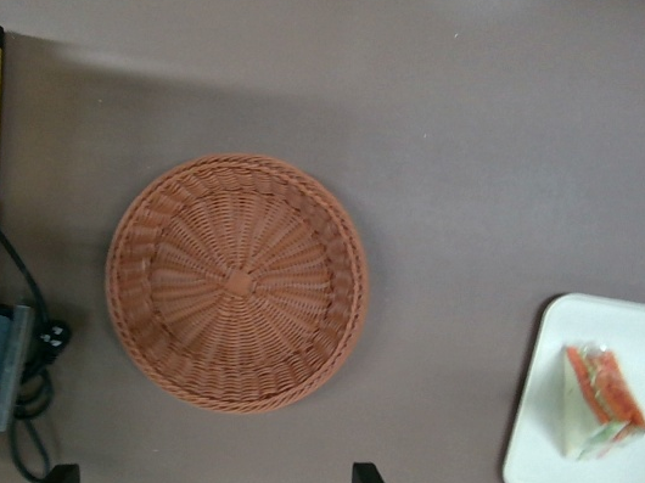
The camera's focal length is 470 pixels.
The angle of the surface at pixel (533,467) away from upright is 89 degrees.
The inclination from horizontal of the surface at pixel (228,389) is 53 degrees.
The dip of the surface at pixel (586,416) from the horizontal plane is 82 degrees.
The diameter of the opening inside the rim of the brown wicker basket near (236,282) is 0.272 m.
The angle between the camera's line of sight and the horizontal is 85 degrees.
